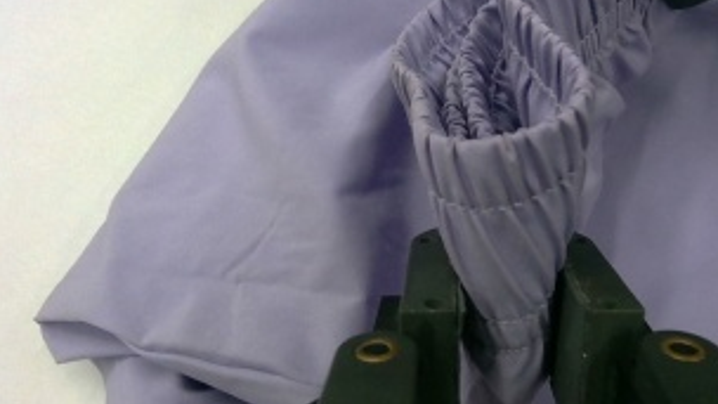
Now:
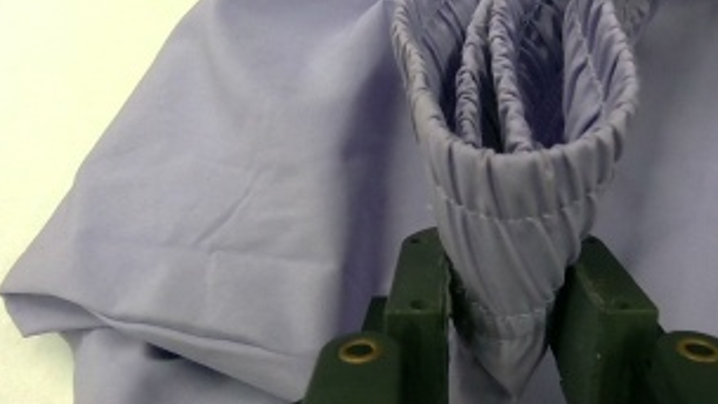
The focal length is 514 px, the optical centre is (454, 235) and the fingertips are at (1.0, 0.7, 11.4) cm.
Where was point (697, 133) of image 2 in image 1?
out of view
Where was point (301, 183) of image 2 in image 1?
[323, 214]
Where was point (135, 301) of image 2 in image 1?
[164, 330]
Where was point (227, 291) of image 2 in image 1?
[252, 321]
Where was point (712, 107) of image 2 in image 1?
out of view
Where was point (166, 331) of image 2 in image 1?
[191, 360]
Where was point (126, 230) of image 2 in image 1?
[156, 260]
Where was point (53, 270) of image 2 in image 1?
[86, 298]
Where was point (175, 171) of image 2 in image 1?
[204, 202]
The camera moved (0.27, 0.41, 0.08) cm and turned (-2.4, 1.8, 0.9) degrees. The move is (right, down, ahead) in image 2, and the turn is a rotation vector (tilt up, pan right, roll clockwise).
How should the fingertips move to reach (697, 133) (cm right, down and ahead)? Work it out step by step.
In image 1: out of view, so can't triangulate
Estimated depth ≈ 15.6 cm
Right of the camera = (x - centre x) × depth / focal length = (697 - 454) × 15.6 / 514 = 7.4 cm
Down from the camera = (y - centre y) × depth / focal length = (133 - 235) × 15.6 / 514 = -3.1 cm
From the fingertips = (right, down, depth) - fingertips = (7.4, -3.1, 15.6) - (1.0, 0.7, 11.4) = (6.4, -3.8, 4.2) cm
Between the fingers? no
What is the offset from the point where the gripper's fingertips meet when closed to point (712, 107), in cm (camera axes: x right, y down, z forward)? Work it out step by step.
In image 1: out of view, so can't triangulate
Estimated depth ≈ 15.9 cm
Right of the camera = (x - centre x) × depth / focal length = (712 - 454) × 15.9 / 514 = 8.0 cm
Down from the camera = (y - centre y) × depth / focal length = (107 - 235) × 15.9 / 514 = -4.0 cm
From the fingertips = (right, down, depth) - fingertips = (8.0, -4.0, 15.9) - (1.0, 0.7, 11.4) = (7.0, -4.7, 4.5) cm
Between the fingers? no
